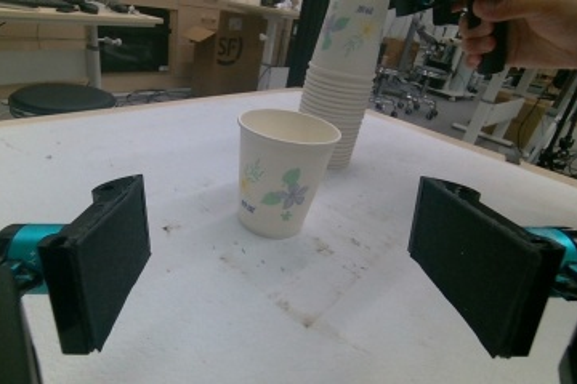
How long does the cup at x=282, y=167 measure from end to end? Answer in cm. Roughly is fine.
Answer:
10cm
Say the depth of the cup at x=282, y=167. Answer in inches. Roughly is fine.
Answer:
9in
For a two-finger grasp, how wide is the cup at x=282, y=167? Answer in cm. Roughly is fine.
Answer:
6cm
